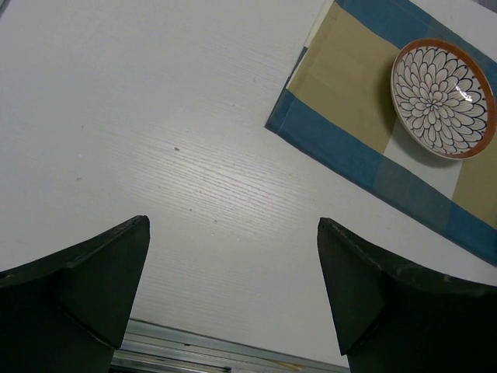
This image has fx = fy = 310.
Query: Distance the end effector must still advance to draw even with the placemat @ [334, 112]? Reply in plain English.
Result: Around 29.8 centimeters forward.
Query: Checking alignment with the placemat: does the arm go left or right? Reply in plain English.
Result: right
